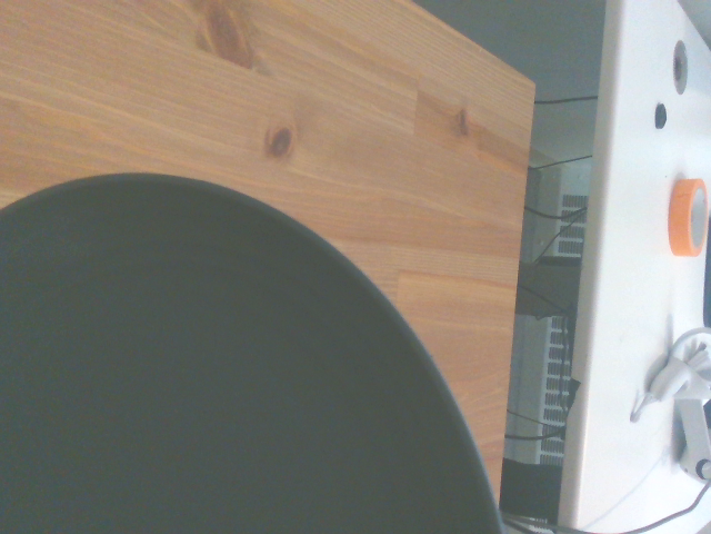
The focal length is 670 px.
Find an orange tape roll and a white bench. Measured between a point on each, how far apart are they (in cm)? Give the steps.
Orange tape roll: at (689, 217), depth ≈ 87.8 cm
White bench: at (633, 279), depth ≈ 79.0 cm
Gap in the image plane ≈ 13.4 cm
Depth gap = 87.8 − 79.0 = 8.8 cm
Total distance = √(gap in the image plane² + depth gap²) = √(13.4² + 8.8²) = 16.0 cm
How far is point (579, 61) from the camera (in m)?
1.271
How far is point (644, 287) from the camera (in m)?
0.824
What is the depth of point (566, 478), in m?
0.700
